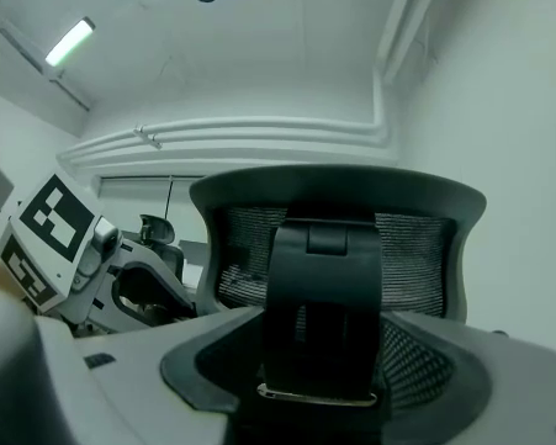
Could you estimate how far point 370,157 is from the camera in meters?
1.635

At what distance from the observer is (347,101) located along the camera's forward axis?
1.783m

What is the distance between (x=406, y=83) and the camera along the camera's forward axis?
1465 mm

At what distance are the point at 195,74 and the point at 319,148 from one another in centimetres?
207.4

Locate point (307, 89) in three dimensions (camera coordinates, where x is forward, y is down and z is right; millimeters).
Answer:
(1859, -1535, 286)

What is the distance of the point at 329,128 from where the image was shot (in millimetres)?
1290

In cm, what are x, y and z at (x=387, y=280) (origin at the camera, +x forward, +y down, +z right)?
(11.5, 4.3, 7.8)

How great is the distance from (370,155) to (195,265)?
2.007 meters

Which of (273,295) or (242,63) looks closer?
(273,295)

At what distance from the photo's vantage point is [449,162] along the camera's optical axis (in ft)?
3.018

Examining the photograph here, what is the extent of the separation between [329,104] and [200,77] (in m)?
1.769

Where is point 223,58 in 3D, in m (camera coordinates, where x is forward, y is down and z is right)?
(1.905, -2.028, -0.764)

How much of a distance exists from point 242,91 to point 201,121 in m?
0.896

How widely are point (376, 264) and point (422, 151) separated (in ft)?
5.892

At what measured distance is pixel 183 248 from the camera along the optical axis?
5.799 feet

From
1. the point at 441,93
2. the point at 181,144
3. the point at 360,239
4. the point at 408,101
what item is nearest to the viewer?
the point at 360,239

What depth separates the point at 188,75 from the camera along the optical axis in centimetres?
215.2

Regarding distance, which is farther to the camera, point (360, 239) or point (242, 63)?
point (242, 63)

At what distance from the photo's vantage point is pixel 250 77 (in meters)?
1.966

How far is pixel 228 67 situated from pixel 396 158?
92.38 inches

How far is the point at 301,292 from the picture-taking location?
0.316ft

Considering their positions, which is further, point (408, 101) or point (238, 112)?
point (238, 112)

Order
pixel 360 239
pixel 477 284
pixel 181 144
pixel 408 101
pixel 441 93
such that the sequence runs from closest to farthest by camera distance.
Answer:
pixel 360 239
pixel 477 284
pixel 441 93
pixel 408 101
pixel 181 144
